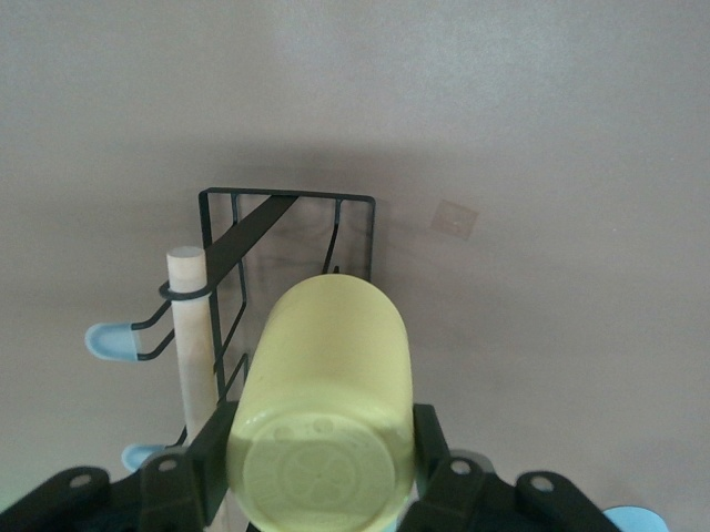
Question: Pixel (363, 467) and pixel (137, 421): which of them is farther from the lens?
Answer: pixel (137, 421)

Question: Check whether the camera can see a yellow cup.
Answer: yes

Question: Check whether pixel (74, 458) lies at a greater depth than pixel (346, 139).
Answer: yes

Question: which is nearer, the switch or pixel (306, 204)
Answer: no switch in view

